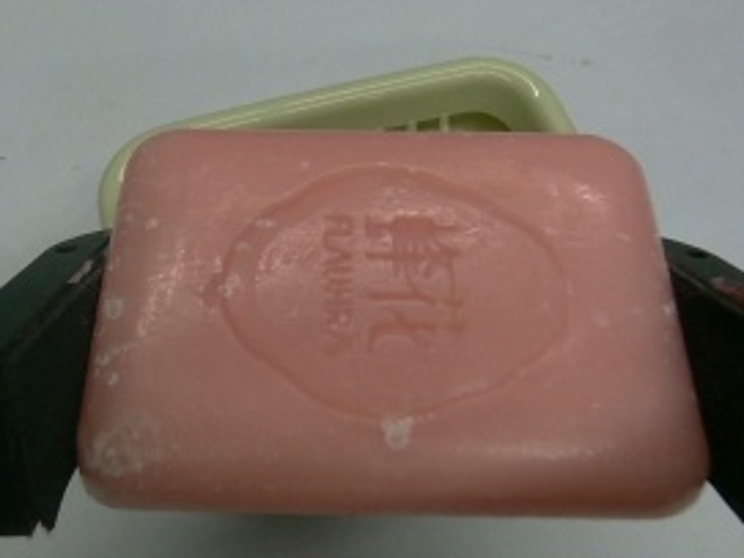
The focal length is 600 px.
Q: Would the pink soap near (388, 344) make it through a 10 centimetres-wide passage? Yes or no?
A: yes
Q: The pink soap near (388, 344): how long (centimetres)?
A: 6.6 centimetres
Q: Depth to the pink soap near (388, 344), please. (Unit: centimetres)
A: 6.4 centimetres
